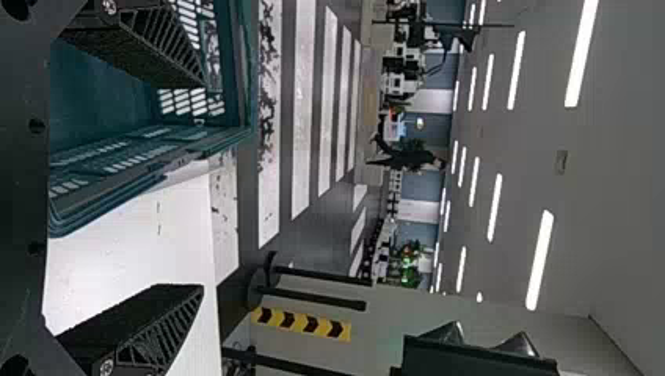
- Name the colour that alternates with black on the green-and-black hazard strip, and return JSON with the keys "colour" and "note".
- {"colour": "yellow", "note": "The hazard strip is yellow and black, not green and black."}
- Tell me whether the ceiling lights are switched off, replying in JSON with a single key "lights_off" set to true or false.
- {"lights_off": false}
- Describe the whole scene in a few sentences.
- The view is turned on its side and shows a large indoor space with rows of bright strip lights on the ceiling and wide white stripes on a dark floor, like a pedestrian crossing. Two black ribbed gripper fingers reach in from one edge, near a teal plastic crate with slotted sides on a white surface. A person in dark clothing and various equipment can be seen in the background.
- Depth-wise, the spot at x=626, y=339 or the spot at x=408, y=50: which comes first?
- the spot at x=626, y=339
